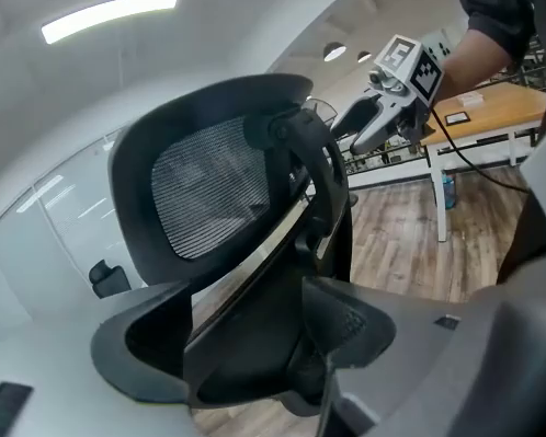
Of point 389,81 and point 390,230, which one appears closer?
point 389,81

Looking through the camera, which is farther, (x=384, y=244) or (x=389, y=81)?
(x=384, y=244)

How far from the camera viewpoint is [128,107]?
1.240m

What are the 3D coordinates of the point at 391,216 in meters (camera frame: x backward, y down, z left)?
(-1.358, 0.002, -1.076)

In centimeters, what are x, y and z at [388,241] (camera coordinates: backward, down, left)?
(-118.0, 19.4, -89.9)

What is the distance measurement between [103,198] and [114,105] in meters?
1.118

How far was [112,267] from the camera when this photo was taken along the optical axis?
4.105 feet

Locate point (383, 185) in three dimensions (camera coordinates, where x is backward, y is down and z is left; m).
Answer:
(-1.798, -0.363, -1.328)

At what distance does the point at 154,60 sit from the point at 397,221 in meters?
3.408

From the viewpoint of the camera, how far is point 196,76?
67.07 inches

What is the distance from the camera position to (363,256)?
121.4cm

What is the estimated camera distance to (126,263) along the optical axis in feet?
4.453

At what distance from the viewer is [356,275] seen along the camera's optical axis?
1.120 meters

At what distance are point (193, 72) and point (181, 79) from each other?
0.241 meters

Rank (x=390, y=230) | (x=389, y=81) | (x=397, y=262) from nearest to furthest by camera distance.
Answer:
(x=389, y=81) < (x=397, y=262) < (x=390, y=230)

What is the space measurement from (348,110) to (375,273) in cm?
112.9

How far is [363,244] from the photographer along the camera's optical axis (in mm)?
1312

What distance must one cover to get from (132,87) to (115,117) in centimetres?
48.1

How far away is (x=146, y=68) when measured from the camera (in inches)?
49.43

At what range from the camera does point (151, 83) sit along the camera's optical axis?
135.2 cm

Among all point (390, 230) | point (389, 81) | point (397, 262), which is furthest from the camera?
point (390, 230)

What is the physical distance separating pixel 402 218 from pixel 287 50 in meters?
2.468
